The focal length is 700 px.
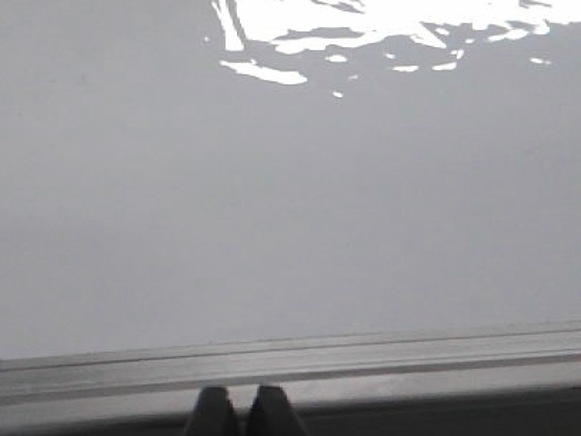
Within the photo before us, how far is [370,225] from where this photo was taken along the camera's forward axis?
230mm

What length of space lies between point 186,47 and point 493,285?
0.129m

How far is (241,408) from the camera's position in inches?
3.99

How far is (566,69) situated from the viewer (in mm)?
278

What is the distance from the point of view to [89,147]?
22.3 cm

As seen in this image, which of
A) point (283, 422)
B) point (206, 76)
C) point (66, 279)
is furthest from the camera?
point (206, 76)

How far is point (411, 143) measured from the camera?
0.248m

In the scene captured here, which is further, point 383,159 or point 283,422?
point 383,159

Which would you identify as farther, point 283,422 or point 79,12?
point 79,12

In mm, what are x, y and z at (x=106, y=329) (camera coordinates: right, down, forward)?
(-53, 32, 199)

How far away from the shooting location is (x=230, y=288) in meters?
0.211

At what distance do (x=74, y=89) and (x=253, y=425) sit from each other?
0.164 meters

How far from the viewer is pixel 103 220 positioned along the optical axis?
21.3 centimetres

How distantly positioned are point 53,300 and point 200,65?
96 millimetres

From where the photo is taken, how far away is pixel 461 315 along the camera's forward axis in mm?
220

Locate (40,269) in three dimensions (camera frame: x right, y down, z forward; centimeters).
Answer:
(-7.4, 1.5, 20.4)

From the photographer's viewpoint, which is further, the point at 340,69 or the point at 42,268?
the point at 340,69

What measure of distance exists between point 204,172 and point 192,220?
18mm

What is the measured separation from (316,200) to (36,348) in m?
0.097

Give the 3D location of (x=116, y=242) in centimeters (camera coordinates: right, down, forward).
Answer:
(-5.3, 0.7, 21.1)

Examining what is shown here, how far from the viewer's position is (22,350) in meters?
0.193

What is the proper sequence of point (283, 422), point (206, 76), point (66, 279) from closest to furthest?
point (283, 422)
point (66, 279)
point (206, 76)

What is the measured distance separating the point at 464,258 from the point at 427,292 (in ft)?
0.062
